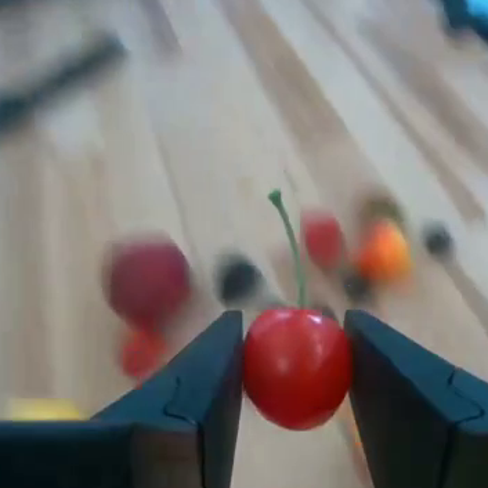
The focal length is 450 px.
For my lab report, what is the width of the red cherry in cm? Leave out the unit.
2.1

